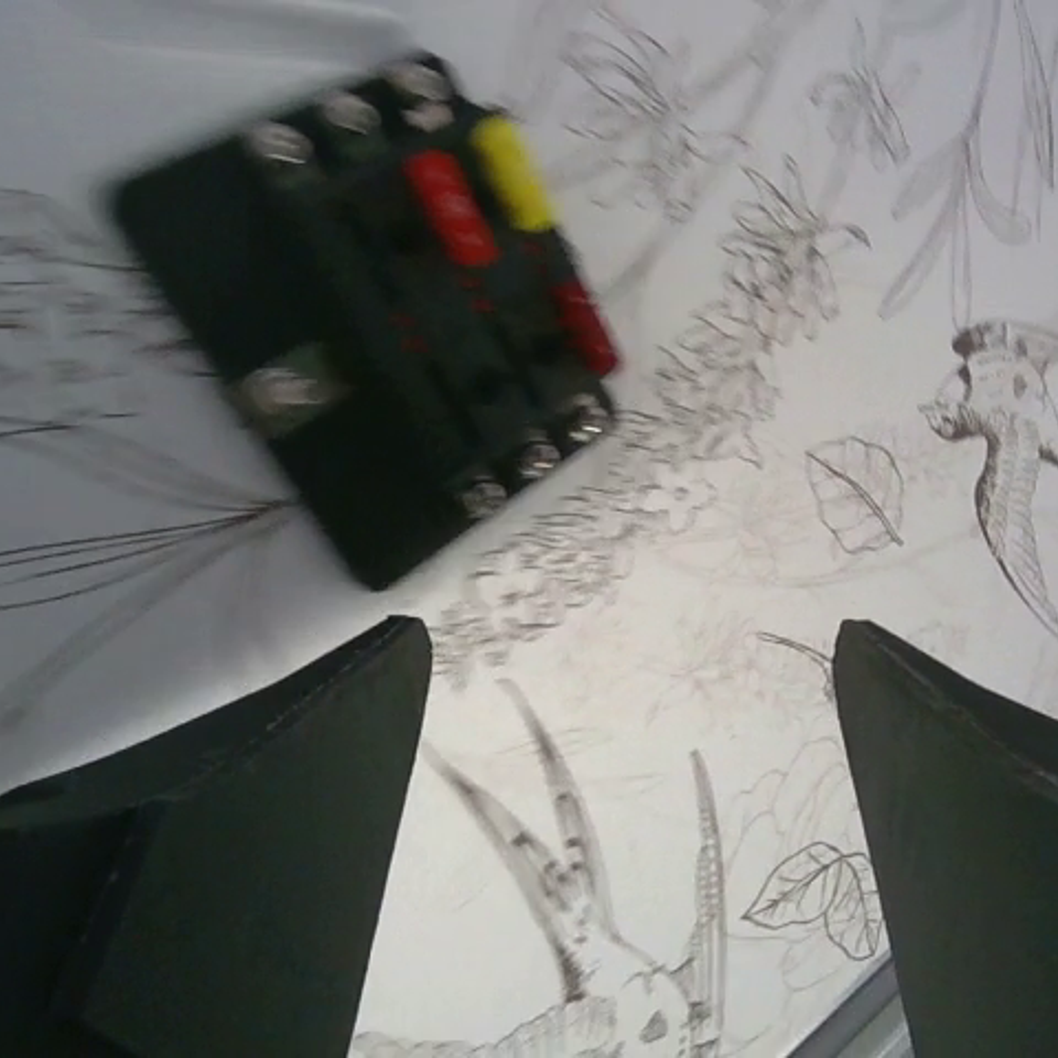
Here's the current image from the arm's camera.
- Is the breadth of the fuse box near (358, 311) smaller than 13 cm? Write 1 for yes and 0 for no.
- 1
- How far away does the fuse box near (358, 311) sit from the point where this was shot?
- 14.8 cm
